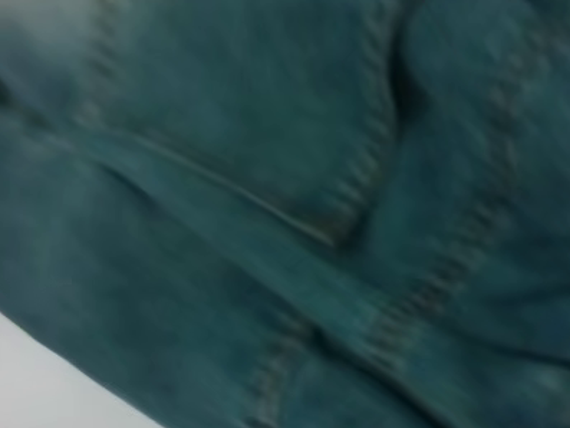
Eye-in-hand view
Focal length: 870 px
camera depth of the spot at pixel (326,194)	10 inches
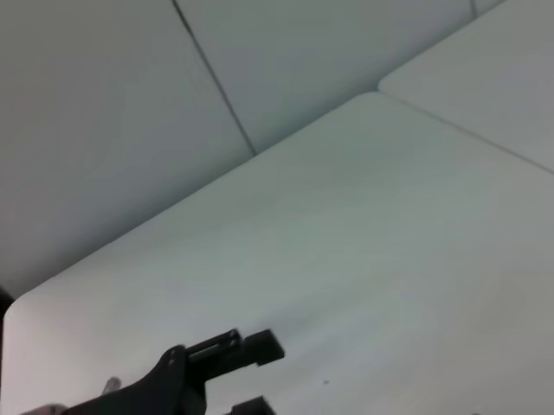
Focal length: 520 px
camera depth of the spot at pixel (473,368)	15 inches
